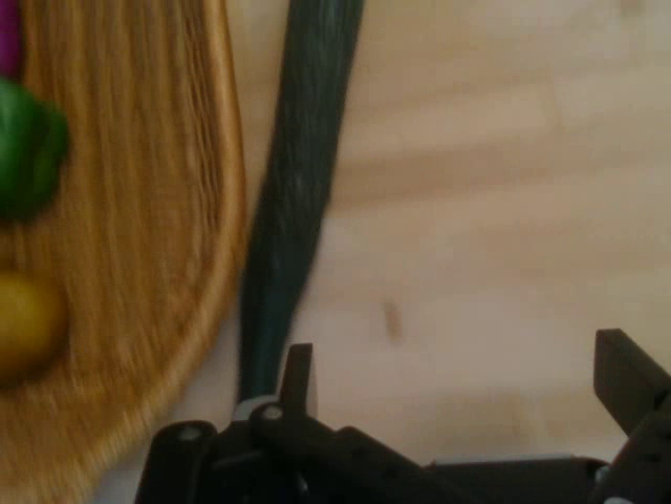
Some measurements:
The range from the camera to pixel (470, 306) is 12.9 in.
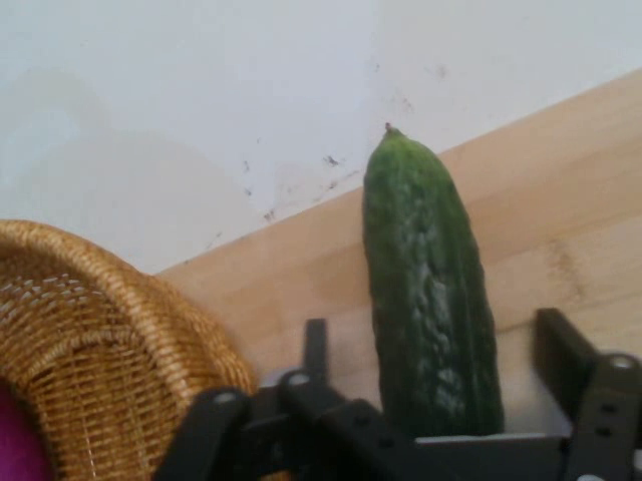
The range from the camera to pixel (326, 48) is 11.4 in.
